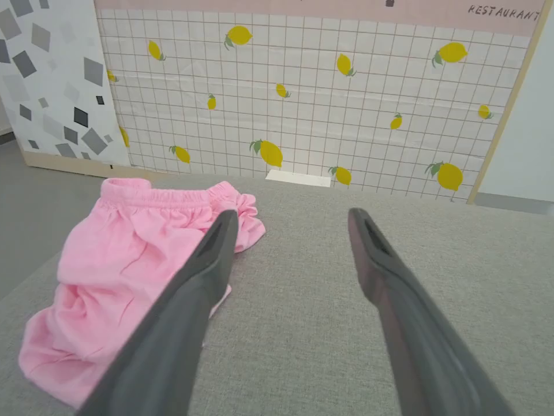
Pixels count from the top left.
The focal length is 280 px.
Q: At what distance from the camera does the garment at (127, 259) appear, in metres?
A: It's about 0.224 m away.
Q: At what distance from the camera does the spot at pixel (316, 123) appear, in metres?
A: It's about 0.886 m away.
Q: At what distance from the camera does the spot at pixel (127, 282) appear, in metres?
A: It's about 0.205 m away.
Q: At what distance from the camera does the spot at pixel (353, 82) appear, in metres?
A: It's about 0.800 m away.
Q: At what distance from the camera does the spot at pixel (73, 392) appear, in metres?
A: It's about 0.189 m away.
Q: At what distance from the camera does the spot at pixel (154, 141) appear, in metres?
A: It's about 1.049 m away.
